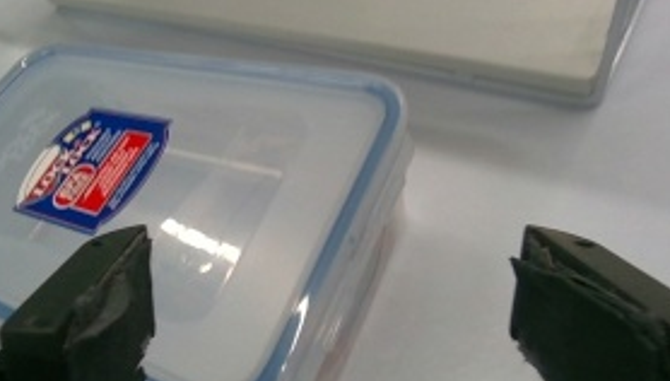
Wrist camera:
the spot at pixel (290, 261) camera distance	144 mm
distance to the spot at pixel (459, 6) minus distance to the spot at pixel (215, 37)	-55 mm
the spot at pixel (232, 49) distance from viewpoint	327 mm
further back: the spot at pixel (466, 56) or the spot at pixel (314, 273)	The spot at pixel (466, 56)
